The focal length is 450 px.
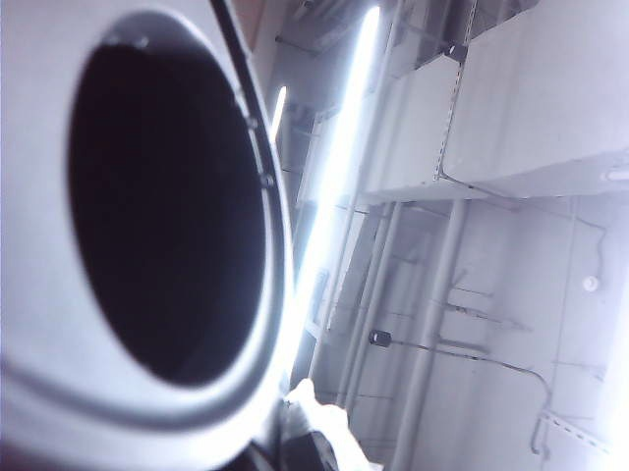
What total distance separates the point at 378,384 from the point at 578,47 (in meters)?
2.682

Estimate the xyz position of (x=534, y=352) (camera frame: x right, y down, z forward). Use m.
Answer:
(1.299, 0.722, 2.728)

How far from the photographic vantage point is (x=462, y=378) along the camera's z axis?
3094mm

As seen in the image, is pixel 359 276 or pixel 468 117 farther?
pixel 359 276

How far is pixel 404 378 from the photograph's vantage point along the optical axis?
3.616 m

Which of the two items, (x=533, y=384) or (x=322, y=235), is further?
(x=322, y=235)

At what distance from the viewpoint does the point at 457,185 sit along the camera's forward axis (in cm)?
287.7

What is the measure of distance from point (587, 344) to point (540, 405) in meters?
0.437

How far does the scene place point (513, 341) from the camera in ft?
9.412

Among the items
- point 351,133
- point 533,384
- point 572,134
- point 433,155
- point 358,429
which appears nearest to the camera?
point 572,134

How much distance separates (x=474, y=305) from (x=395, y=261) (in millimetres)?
842

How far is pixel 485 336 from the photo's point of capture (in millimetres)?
3060

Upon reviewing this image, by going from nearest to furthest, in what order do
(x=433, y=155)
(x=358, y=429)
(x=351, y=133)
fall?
1. (x=433, y=155)
2. (x=358, y=429)
3. (x=351, y=133)

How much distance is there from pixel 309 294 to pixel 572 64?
2860 mm

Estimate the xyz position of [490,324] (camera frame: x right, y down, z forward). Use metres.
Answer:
(1.160, 0.614, 3.048)

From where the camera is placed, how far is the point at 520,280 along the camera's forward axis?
2.946 m

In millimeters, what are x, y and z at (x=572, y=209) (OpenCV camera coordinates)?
(1556, -152, 2772)

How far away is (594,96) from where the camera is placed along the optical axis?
77.54 inches

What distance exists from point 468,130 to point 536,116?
1.771ft

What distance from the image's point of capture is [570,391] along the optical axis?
2.495 m

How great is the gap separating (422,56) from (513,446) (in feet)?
9.965

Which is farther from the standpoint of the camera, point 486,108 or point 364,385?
point 364,385

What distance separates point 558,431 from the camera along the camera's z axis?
7.684 feet
